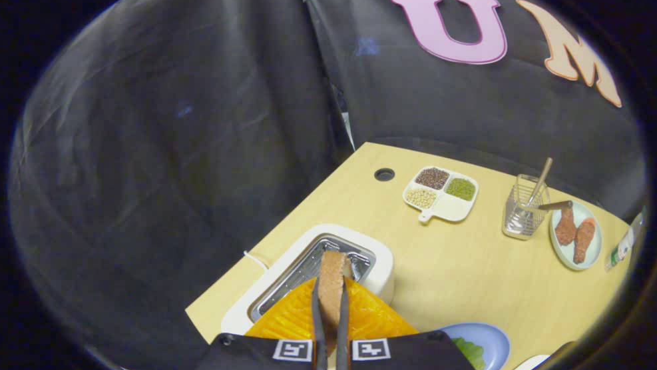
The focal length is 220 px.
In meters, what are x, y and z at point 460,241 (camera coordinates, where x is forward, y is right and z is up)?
(0.358, 0.260, -0.124)

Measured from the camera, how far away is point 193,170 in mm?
492

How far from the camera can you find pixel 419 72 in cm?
52.3

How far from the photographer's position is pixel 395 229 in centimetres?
43.2

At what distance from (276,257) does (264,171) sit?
30.5 cm

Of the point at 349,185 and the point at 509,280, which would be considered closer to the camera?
the point at 509,280

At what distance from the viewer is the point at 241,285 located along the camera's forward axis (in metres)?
0.396

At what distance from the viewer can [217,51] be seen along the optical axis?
1.412ft

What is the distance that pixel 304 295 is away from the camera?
0.381 feet

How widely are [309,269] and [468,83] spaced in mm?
635

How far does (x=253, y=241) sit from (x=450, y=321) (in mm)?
608

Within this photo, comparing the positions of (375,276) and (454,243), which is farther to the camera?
(454,243)

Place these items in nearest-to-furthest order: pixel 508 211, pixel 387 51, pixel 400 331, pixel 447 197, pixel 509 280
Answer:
pixel 400 331 → pixel 509 280 → pixel 508 211 → pixel 447 197 → pixel 387 51

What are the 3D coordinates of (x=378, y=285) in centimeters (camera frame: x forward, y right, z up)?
(19.0, 4.9, -11.2)

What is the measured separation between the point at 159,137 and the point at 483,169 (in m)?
0.864

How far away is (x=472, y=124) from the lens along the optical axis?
1.735 feet

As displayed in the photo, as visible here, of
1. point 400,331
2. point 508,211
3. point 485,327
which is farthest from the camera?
point 508,211

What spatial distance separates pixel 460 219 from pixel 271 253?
1.380ft

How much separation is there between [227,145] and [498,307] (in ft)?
2.421

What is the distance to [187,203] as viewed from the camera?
496mm

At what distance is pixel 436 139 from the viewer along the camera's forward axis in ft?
2.128

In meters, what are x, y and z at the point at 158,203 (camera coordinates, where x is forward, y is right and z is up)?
(0.436, -0.437, -0.044)

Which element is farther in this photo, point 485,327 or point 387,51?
point 387,51
